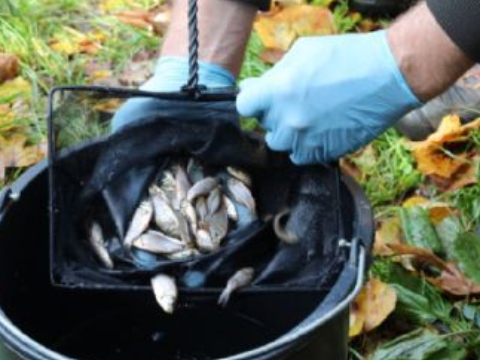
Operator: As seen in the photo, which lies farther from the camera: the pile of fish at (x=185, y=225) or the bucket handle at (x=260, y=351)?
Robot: pile of fish
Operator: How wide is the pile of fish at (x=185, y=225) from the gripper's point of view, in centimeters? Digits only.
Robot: 11.6
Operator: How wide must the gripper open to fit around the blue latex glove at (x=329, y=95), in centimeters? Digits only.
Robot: 10.1
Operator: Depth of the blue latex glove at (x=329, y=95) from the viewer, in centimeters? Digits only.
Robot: 136.9
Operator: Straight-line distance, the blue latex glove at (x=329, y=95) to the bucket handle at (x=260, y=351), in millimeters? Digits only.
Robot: 284
